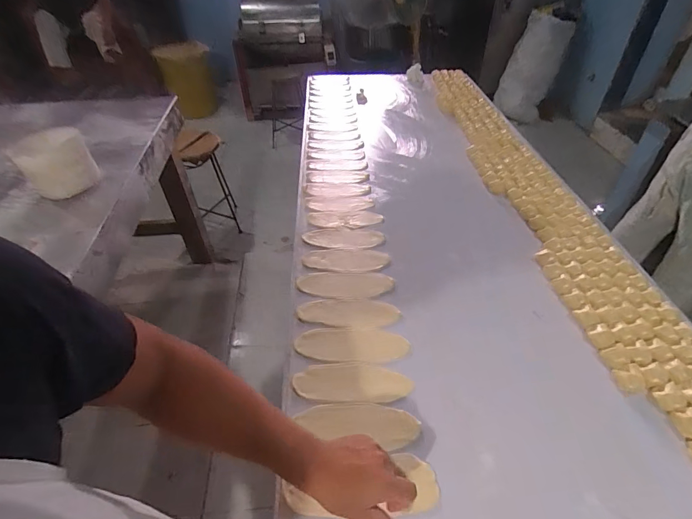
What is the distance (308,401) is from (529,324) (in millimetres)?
465

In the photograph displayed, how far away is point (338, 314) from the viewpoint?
764mm

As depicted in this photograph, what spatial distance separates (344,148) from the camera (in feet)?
4.367

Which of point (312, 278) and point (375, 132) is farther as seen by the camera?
point (375, 132)

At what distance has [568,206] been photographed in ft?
3.360

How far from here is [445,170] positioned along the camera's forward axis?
120.5cm

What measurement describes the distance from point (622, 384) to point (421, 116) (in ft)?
4.045

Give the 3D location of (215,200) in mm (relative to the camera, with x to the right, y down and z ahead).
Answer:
(-779, -354, 2294)

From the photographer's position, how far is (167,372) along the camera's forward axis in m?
0.399

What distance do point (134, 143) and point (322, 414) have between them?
3.934ft

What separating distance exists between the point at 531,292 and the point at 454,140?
70.4cm

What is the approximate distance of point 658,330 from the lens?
720mm

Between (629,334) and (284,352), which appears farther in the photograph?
(284,352)

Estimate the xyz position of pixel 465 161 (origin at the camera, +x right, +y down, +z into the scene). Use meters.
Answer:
(0.380, -0.311, 1.223)

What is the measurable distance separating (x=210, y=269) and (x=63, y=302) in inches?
70.88

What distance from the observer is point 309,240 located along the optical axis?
0.936 m

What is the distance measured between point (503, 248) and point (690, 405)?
1.457ft

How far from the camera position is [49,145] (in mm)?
1080

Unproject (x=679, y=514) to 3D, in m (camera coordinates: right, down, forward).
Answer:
(0.460, 0.352, 0.530)

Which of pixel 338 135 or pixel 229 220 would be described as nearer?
pixel 338 135

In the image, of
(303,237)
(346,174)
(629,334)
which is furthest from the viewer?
(346,174)

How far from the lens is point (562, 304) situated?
30.83 inches

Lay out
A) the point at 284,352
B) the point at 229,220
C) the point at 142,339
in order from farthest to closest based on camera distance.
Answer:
the point at 229,220 → the point at 284,352 → the point at 142,339
